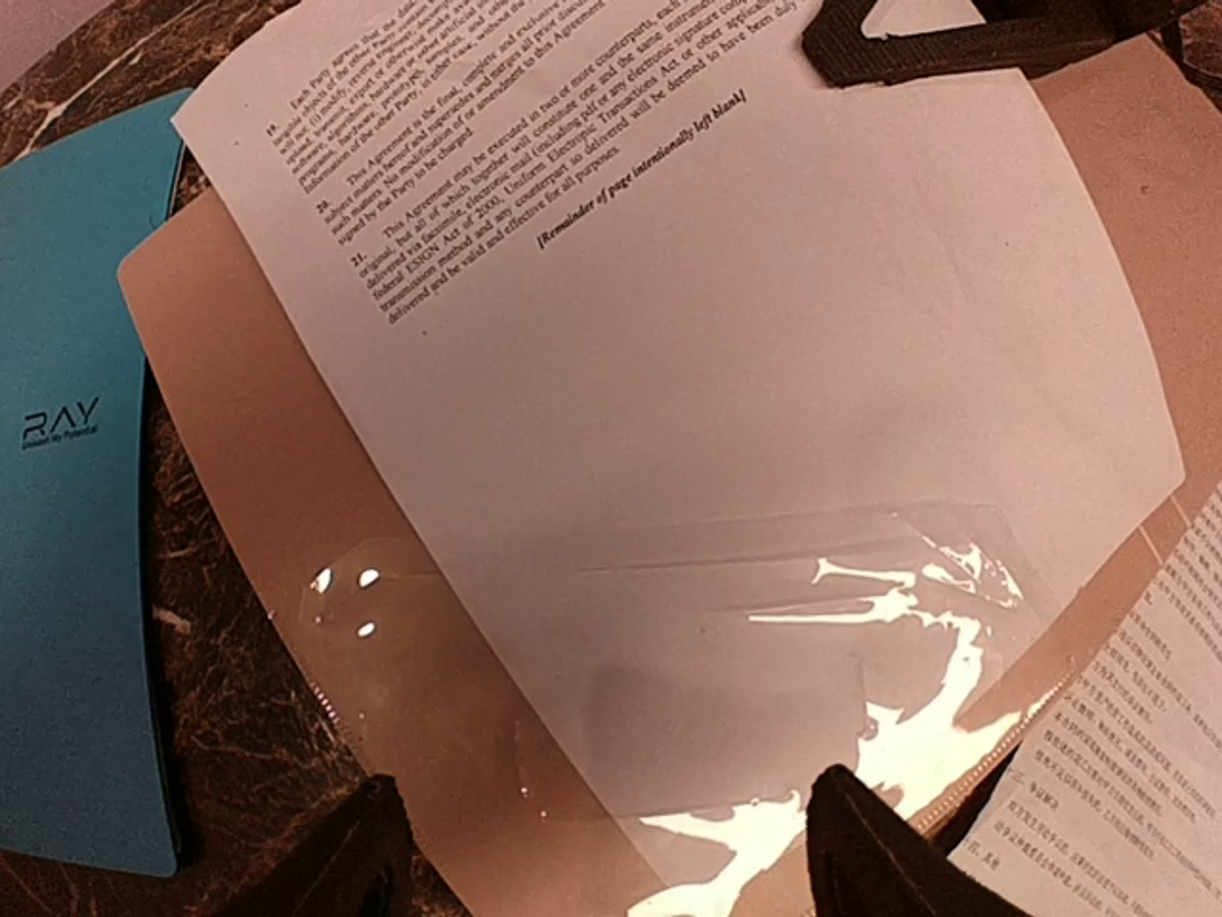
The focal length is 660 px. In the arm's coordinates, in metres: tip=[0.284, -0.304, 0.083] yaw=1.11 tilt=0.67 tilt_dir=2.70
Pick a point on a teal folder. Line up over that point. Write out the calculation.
Teal folder: pixel (83, 784)
Going straight down, the gripper lands at: (612, 737)
Gap right in the picture ≈ -0.172 m
Gap up in the picture ≈ -0.032 m
Picture right, in the arm's axes = (cos(yaw), sin(yaw)) = (cos(1.11), sin(1.11)) = (0.445, 0.896)
Picture up, in the arm's axes = (-sin(yaw), cos(yaw)) = (-0.896, 0.445)
Move = gap right × picture right + gap up × picture up = -0.172 × (0.445, 0.896) + (-0.032) × (-0.896, 0.445) = (-0.048, -0.168) m
Target = tip + move = (0.284, -0.304) + (-0.048, -0.168) = (0.236, -0.472) m
Distance to move = √((-0.048)² + (-0.168)²) = 0.175 m
Lined up before the move (within 0.02 m)? 0.175 ≥ 0.02, so no
